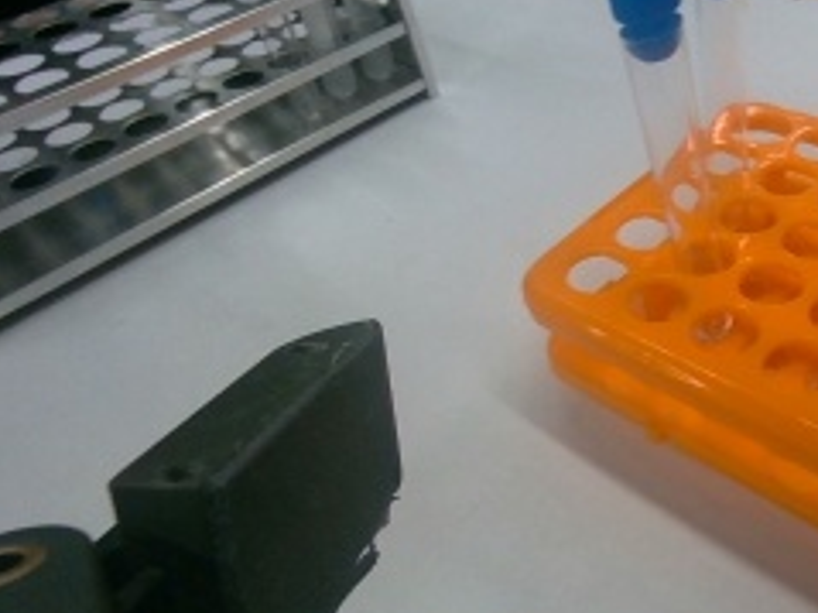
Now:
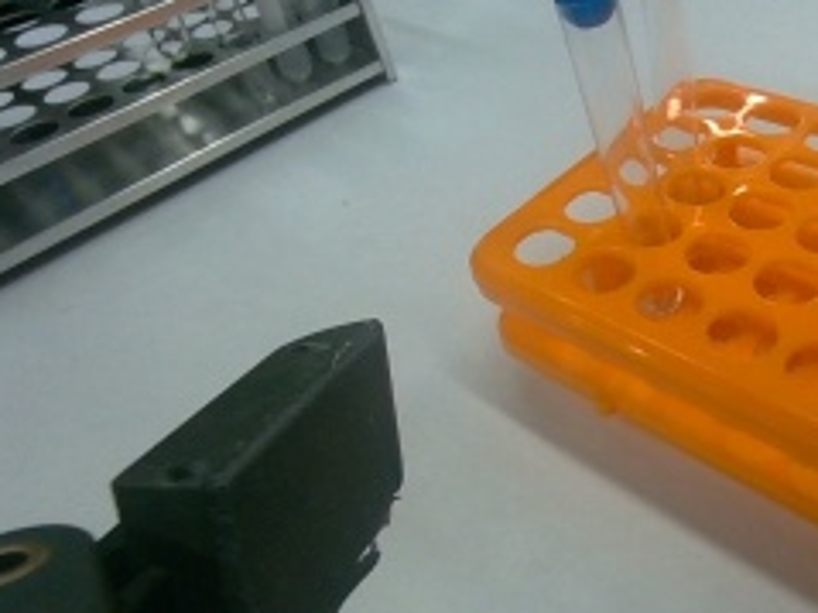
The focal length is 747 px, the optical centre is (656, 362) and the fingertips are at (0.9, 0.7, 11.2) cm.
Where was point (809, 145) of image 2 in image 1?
out of view
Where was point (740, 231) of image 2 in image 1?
[794, 259]
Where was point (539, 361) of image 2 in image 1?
[588, 386]
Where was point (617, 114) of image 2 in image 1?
[672, 140]
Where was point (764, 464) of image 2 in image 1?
[816, 495]
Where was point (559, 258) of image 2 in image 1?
[610, 284]
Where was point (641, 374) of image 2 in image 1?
[692, 403]
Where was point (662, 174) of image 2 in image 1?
[713, 200]
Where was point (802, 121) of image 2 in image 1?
out of view
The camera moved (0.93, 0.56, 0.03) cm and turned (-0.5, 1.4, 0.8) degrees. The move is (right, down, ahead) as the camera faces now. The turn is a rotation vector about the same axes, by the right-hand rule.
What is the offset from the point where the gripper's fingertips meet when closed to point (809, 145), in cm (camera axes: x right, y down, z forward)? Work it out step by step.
In image 1: out of view, so can't triangulate
Depth ≈ 23.9 cm
Right of the camera = (x − centre x) × depth ÷ focal length = (809 − 656) × 23.9 ÷ 747 = 4.9 cm
Down from the camera = (y − centre y) × depth ÷ focal length = (145 − 362) × 23.9 ÷ 747 = -6.9 cm
From the fingertips = (right, down, depth) − fingertips = (4.9, -6.9, 23.9) − (0.9, 0.7, 11.2) = (4.0, -7.6, 12.7) cm
Between the fingers? no
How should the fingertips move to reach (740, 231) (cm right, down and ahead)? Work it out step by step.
In image 1: (794, 259)
Lens distortion: small
Corrected for the turn = (794, 259) rotated by (0.5, -1.4, -0.8) degrees = (774, 251)
Parallax in x = 774 − 740 = 34 px
Pixels from centre = 774 − 656 = 118 px
Depth = (focal length × move right − pixels from centre × move ahead) ÷ parallax = (747 × 0.93 − 118 × 0.03) ÷ 34 = (694.71 − 3.54) ÷ 34 = 691.17 ÷ 34 = 20.3 cm
Right of the camera = (x − centre x) × depth ÷ focal length = (740 − 656) × 20.3 ÷ 747 = 2.3 cm
Down from the camera = (y − centre y) × depth ÷ focal length = (231 − 362) × 20.3 ÷ 747 = -3.6 cm
From the fingertips = (right, down, depth) − fingertips = (2.3, -3.6, 20.3) − (0.9, 0.7, 11.2) = (1.4, -4.3, 9.1) cm
Between the fingers? no
